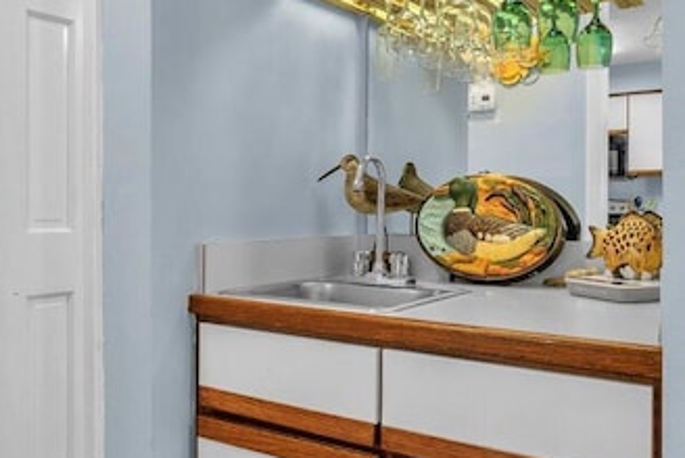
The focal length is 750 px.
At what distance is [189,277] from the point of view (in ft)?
4.65

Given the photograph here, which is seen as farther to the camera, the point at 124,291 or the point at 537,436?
the point at 124,291

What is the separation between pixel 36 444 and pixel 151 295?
0.91m

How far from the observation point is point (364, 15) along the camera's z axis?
6.40 feet

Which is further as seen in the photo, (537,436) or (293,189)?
(293,189)

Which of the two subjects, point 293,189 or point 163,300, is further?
point 293,189

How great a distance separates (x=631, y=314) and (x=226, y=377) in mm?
708

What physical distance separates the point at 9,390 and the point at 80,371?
22cm

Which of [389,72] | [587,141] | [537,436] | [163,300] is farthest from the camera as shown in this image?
[389,72]

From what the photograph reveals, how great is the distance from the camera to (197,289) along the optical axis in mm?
1430

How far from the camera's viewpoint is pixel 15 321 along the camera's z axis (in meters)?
1.91

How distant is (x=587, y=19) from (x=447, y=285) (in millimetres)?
657

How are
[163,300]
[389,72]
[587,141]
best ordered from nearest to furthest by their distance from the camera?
[163,300], [587,141], [389,72]

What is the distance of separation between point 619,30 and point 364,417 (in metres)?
0.99

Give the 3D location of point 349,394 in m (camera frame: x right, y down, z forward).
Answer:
(0.01, 0.27, 1.22)

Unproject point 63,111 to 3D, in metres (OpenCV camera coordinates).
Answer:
(-0.77, -0.32, 2.02)

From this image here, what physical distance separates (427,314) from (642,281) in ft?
1.50

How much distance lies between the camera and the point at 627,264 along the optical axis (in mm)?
1457

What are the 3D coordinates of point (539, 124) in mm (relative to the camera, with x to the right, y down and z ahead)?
(441, -236, 1733)

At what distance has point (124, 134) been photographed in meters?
1.38

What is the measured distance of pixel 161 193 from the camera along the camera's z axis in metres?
1.35

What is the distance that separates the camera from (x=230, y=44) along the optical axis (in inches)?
59.9

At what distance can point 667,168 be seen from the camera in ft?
2.82
